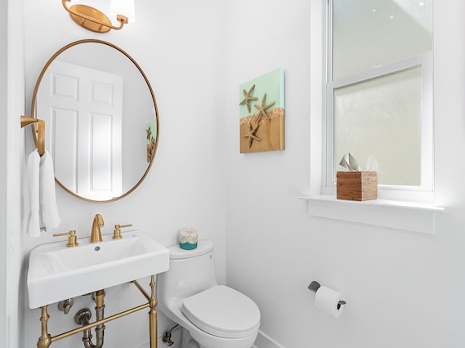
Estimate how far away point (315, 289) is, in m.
1.378
